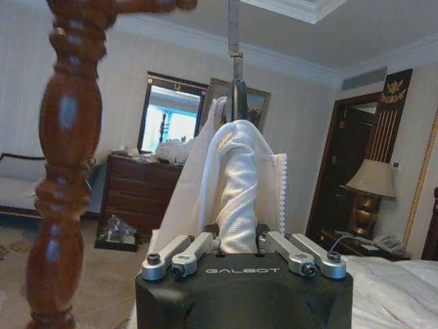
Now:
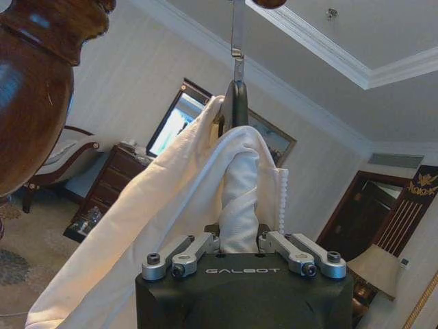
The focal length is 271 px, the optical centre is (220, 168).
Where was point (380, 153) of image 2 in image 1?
[349, 77]
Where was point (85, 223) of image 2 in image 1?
[110, 231]
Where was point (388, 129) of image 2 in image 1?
[348, 53]
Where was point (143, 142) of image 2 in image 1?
[132, 144]
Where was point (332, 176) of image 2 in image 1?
[313, 114]
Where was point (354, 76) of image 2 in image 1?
[300, 15]
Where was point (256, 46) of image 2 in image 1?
[202, 18]
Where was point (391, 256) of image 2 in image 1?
[383, 164]
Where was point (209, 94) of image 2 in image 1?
[176, 79]
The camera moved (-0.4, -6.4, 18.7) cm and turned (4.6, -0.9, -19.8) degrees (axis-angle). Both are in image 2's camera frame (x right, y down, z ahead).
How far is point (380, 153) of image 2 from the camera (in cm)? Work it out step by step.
Same point in image 1: (349, 77)
Lens distortion: small
Without the rotation = (349, 77) rotated by (-4.6, 0.9, 19.8) degrees = (371, 148)
Shift in x = 371 - 380 = -9 px, too small to triangulate
Depth: about 338.5 cm
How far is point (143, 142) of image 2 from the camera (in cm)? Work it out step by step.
Same point in image 1: (132, 144)
Lens distortion: small
Without the rotation = (132, 144) rotated by (-4.6, 0.9, 19.8) degrees = (147, 138)
Shift in x = 147 - 143 = 4 px, too small to triangulate
Depth: about 318.0 cm
